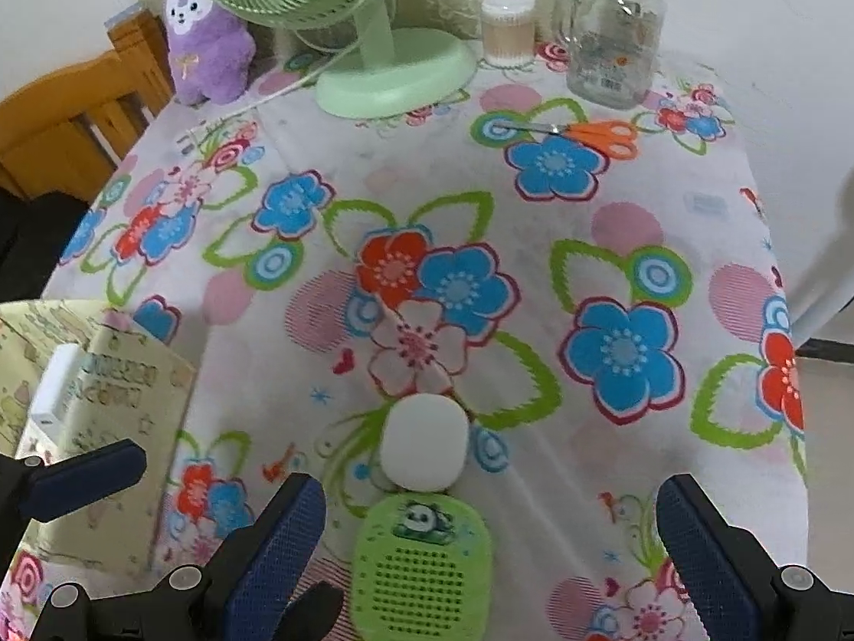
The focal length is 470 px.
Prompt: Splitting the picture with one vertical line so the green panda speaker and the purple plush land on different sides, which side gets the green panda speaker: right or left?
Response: right

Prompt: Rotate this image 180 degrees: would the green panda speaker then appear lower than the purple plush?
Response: no

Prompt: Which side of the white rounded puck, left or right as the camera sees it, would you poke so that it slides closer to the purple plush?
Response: right

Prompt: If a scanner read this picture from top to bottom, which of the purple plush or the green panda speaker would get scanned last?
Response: the green panda speaker

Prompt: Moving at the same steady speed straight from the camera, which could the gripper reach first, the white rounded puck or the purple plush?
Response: the white rounded puck

